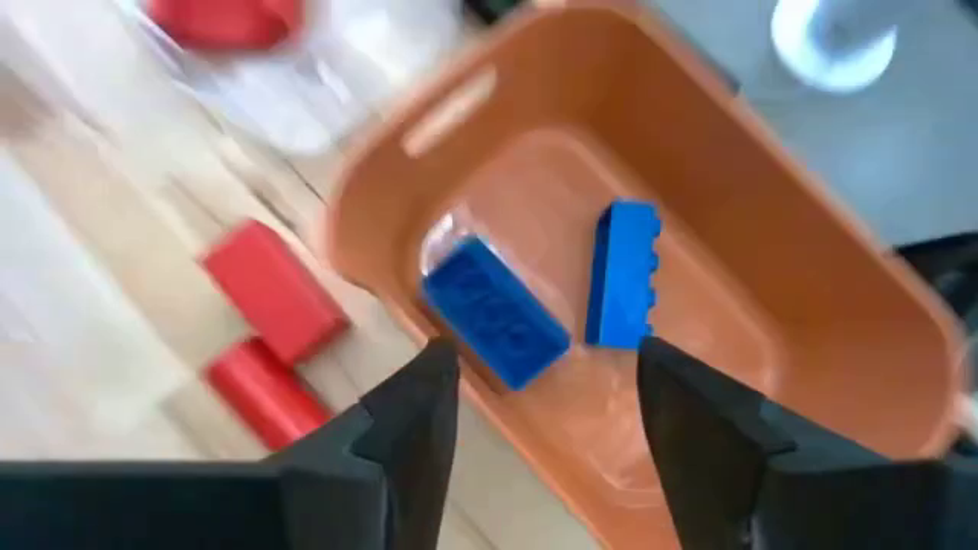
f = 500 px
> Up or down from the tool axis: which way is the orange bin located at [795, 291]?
down
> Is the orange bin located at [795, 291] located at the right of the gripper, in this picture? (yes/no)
yes
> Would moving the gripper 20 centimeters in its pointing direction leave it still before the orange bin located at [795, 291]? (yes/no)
no
